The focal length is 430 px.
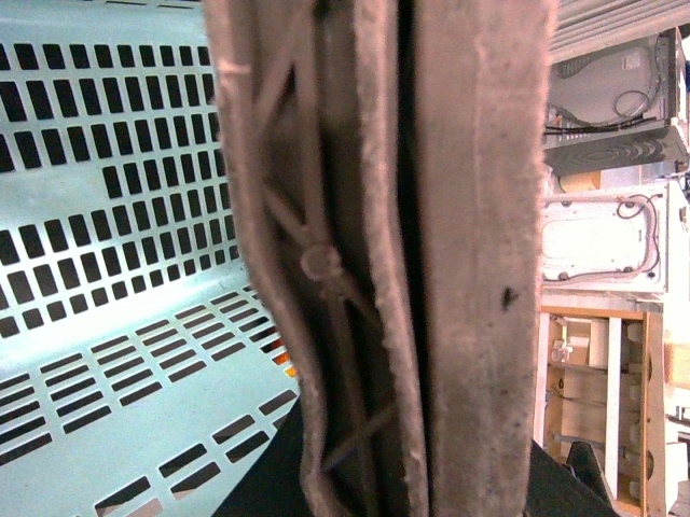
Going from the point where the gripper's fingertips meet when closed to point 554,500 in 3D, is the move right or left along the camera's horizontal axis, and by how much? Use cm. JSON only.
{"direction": "right", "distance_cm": 1.9}

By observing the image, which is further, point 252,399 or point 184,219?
point 184,219

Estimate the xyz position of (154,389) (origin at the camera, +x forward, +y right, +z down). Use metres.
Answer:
(0.255, -0.113, 0.075)

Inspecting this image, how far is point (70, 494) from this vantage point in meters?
0.203

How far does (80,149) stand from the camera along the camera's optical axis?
0.855 ft

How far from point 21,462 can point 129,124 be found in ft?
0.656

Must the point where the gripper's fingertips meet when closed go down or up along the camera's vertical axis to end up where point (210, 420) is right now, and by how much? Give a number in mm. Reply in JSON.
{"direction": "down", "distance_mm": 65}

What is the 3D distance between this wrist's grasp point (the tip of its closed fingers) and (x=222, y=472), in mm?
151

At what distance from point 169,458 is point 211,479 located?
1.09 inches

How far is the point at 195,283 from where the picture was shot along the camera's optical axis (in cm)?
33.8

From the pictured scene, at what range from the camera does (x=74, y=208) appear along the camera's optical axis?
269mm

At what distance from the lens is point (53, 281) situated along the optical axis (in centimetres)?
27.3

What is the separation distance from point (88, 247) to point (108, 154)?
2.45 inches

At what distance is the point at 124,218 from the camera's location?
11.42 inches

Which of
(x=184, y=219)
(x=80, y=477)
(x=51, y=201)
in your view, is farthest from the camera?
(x=184, y=219)

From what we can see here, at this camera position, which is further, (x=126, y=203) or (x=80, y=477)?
(x=126, y=203)

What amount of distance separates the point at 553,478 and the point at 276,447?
0.040 m

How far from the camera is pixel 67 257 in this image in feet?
0.902

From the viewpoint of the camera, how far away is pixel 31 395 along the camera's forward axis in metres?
0.253

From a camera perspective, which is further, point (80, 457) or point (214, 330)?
point (214, 330)

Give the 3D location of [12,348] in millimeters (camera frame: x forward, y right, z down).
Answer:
(270, -210, 54)

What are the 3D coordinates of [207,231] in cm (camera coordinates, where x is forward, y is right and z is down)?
(33.6, -10.7, -2.5)

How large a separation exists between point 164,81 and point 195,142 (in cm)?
4.5

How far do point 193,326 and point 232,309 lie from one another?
0.100ft

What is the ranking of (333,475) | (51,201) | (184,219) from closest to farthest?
(333,475)
(51,201)
(184,219)

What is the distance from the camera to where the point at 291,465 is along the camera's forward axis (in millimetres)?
62

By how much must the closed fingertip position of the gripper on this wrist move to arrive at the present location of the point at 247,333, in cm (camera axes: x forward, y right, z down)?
(19.5, -7.6, 2.7)
